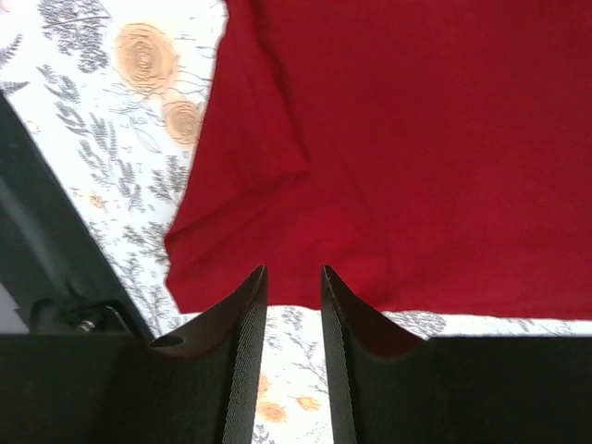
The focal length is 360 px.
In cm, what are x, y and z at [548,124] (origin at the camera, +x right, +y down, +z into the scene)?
(13.2, -5.3, 18.8)

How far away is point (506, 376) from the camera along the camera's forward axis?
3.2 centimetres

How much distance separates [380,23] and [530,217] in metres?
0.139

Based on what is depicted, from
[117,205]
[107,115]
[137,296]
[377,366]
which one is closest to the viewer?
[377,366]

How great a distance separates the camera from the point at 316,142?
0.215 m

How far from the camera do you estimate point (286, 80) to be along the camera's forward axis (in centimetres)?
20.2

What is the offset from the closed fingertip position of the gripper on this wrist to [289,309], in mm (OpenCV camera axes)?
(-3, 44, 124)

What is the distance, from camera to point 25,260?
30.5cm

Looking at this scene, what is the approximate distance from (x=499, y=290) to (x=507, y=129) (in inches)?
4.17

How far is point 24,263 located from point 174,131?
0.195m

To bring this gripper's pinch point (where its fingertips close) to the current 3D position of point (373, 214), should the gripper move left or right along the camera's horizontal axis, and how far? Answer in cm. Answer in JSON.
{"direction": "right", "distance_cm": 4.9}

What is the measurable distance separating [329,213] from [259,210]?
4.6 cm

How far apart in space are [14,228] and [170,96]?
186 mm

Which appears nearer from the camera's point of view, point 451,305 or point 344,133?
point 344,133

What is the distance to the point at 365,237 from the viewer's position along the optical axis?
0.772 feet

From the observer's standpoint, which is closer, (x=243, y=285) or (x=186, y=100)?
(x=243, y=285)

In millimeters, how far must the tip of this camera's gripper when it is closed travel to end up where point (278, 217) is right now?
95

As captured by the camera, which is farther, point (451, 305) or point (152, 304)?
point (152, 304)

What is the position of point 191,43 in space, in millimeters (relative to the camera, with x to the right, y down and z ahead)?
(-60, -104, 206)

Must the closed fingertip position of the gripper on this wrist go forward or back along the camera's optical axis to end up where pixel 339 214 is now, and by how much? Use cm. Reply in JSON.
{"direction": "forward", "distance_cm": 8.3}

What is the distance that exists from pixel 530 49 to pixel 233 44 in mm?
151

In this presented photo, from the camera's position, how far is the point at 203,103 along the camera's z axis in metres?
0.219

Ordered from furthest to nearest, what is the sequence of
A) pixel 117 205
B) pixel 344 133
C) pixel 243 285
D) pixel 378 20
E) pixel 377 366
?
pixel 117 205 → pixel 344 133 → pixel 378 20 → pixel 243 285 → pixel 377 366

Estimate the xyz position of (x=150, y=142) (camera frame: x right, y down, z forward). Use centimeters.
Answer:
(-9.6, -5.4, 23.7)

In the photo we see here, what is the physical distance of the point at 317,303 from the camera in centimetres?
26.5

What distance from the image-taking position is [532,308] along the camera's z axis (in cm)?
23.7

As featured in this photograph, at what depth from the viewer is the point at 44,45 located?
8.74 inches
